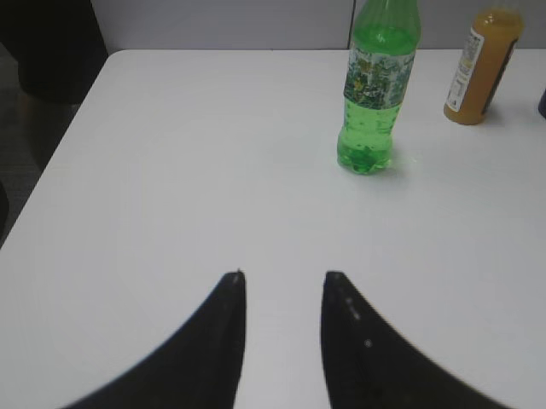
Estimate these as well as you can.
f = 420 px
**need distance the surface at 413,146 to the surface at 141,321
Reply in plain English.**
A string stretched from the surface at 413,146 to the surface at 141,321 would measure 0.386 meters.

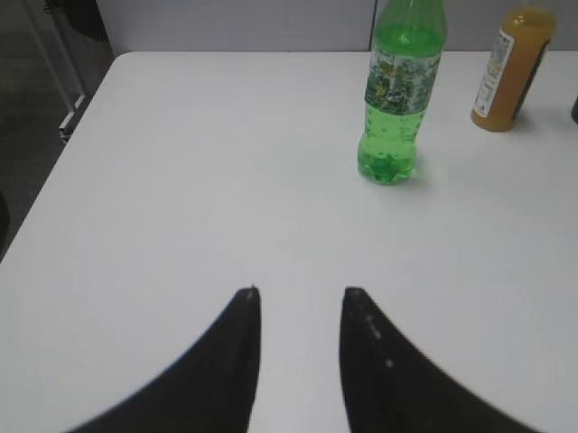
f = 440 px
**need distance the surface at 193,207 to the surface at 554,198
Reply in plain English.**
A string stretched from the surface at 193,207 to the surface at 554,198 would measure 0.399 meters.

